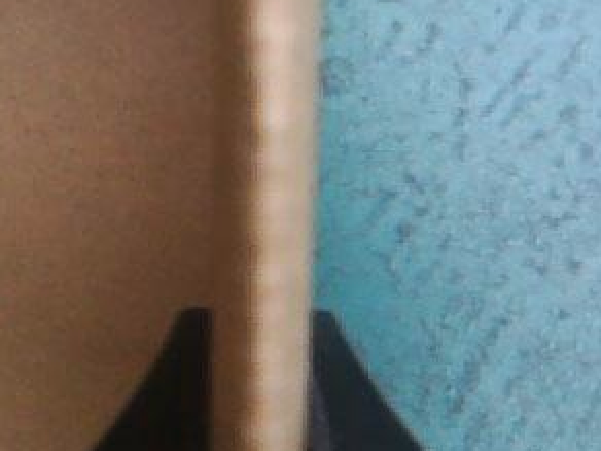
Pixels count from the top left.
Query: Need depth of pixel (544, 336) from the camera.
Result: 0.248 m
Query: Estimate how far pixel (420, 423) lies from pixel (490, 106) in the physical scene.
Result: 0.077 m
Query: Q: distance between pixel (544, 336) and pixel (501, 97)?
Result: 0.057 m
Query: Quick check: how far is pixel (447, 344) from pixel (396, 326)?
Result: 0.013 m
